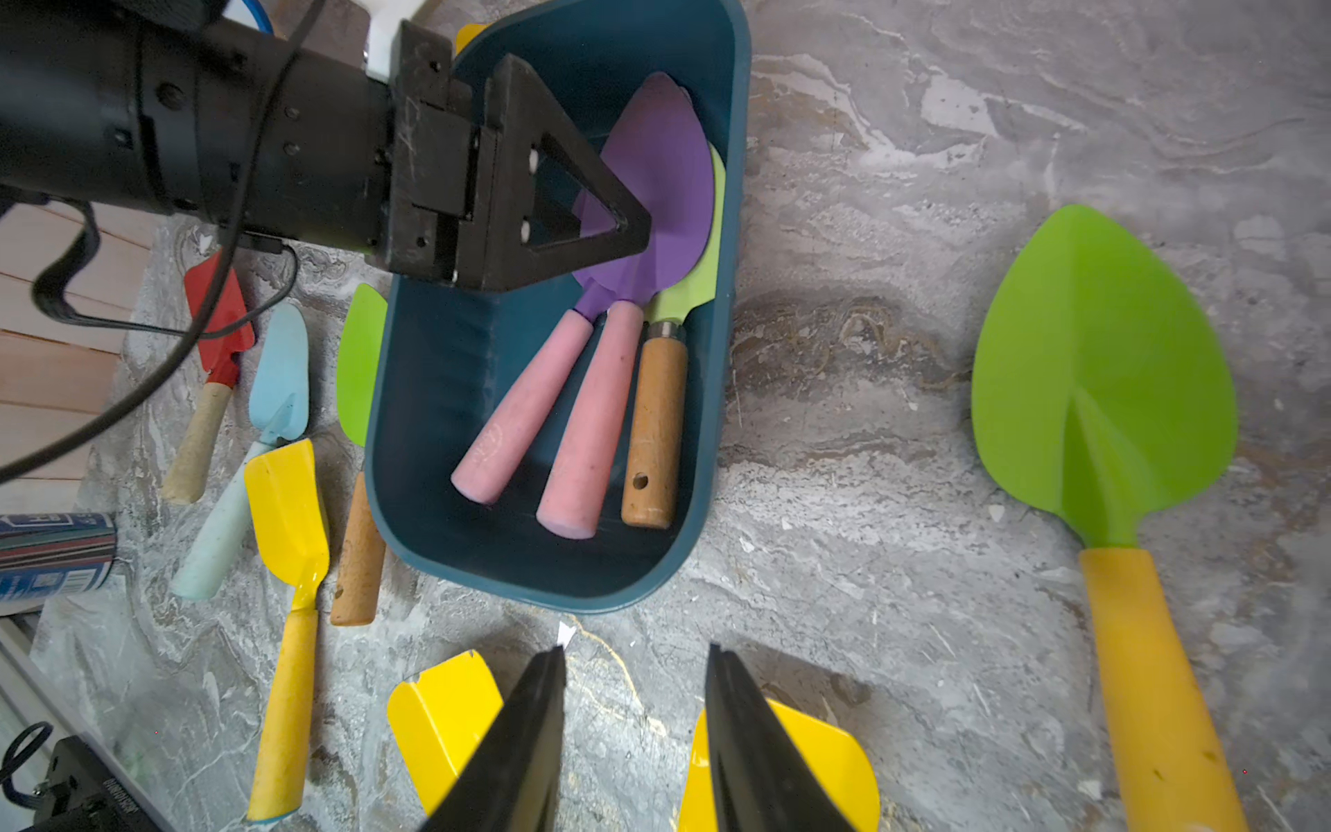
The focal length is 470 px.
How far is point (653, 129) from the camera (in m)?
0.230
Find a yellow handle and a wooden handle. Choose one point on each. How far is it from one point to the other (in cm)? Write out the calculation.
Yellow handle: at (1154, 680), depth ~ 14.1 cm
Wooden handle: at (651, 417), depth ~ 20.5 cm
Gap across the image ~ 16.7 cm
Depth gap = 20.5 - 14.1 = 6.4 cm
Straight-line distance = sqrt(gap across the image**2 + depth gap**2) = sqrt(16.7**2 + 6.4**2) = 17.9 cm
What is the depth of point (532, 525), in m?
0.243
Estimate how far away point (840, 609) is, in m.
0.194
